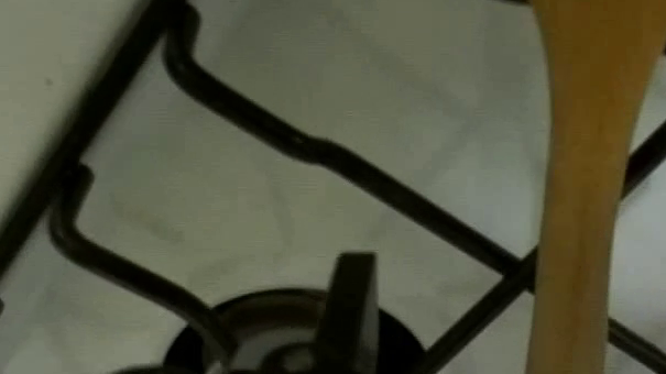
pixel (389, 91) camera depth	9.0 inches
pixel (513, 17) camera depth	8.5 inches
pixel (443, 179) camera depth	9.6 inches
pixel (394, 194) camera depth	7.9 inches
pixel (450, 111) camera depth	9.1 inches
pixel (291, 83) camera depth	8.9 inches
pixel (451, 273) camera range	10.4 inches
